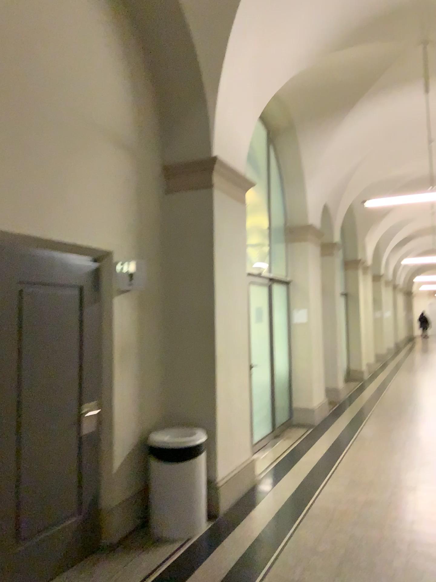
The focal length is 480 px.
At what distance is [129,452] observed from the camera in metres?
3.75

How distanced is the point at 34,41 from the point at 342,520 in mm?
4189

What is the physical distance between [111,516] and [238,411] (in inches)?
64.4

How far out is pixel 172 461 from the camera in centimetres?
363

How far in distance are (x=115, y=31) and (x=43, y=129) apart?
4.27 feet

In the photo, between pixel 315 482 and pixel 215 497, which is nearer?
pixel 215 497

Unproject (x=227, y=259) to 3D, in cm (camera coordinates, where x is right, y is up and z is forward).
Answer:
(9, 24, 451)

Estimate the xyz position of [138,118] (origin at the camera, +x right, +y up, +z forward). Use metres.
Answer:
(-0.68, 1.43, 4.17)

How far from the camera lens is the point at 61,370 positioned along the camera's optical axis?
3266 millimetres

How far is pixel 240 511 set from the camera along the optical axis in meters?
4.25

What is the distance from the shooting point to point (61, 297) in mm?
3285

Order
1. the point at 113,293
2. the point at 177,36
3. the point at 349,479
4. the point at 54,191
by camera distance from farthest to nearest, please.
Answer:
the point at 349,479
the point at 177,36
the point at 113,293
the point at 54,191

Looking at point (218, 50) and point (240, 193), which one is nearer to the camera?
point (218, 50)

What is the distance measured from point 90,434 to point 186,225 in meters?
1.91

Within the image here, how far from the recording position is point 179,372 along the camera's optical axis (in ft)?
13.8

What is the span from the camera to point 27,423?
2969 mm

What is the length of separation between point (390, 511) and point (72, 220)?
351cm

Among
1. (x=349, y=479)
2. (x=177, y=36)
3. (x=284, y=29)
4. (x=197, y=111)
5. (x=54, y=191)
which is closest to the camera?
(x=54, y=191)

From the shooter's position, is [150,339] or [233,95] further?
[233,95]

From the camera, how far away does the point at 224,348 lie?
4.38 m

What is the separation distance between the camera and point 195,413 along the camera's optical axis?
4.15m

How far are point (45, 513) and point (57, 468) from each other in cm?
27

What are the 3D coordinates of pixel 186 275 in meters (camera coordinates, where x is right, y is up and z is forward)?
(-0.27, 0.08, 4.25)
